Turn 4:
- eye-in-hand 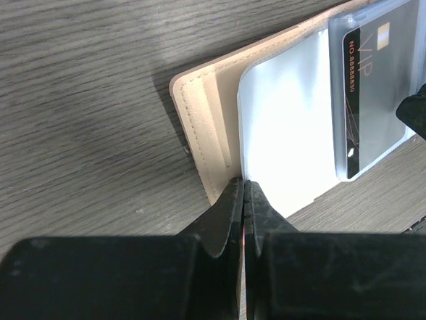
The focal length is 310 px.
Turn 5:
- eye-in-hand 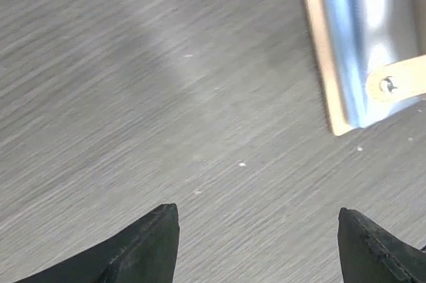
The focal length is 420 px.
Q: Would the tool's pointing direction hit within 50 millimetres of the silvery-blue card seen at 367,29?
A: no
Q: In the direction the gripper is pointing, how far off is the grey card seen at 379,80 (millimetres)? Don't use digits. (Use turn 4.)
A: forty-nine millimetres
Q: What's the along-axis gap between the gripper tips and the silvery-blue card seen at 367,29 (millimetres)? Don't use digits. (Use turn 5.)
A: one hundred sixty-one millimetres
